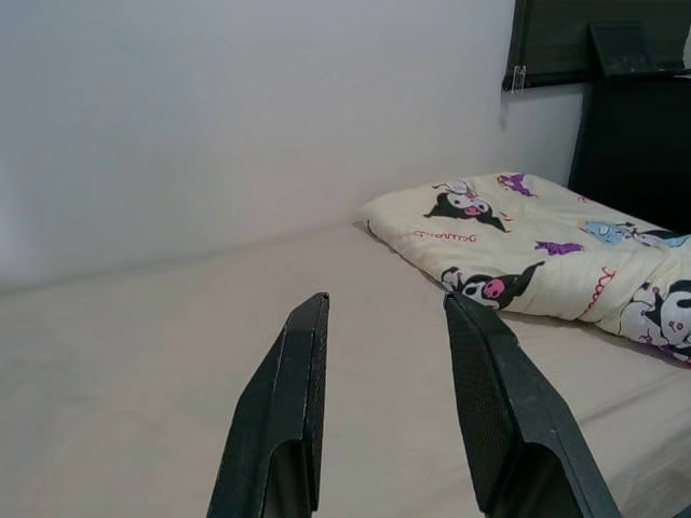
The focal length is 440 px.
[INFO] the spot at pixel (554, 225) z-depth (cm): 107.3
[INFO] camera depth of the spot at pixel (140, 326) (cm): 80.9
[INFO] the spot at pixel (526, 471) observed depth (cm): 7.1
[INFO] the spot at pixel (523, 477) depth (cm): 7.1
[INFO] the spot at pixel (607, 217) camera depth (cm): 112.1
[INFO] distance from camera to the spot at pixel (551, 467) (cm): 6.7
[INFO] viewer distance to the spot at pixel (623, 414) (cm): 63.1
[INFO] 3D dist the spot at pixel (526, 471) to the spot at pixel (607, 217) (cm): 123.8
